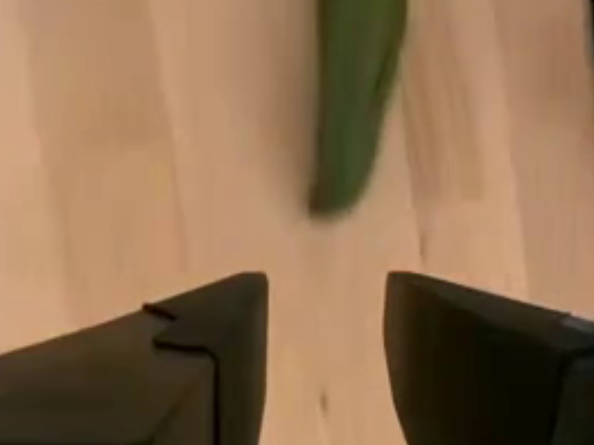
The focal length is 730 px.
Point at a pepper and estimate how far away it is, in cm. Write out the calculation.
Location: (360, 19)
Opposite edges: (318, 23), (406, 26)
Span in pixels = √((406 - 318)² + (26 - 23)²) = 88 px
Actual span ≈ 3.3 cm
Distance from the camera = focal length × actual span / span in pixels = 730 × 3.3 / 88 = 27.4 cm
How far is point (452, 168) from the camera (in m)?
0.314
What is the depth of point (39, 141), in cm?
27.5
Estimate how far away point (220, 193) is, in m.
0.291
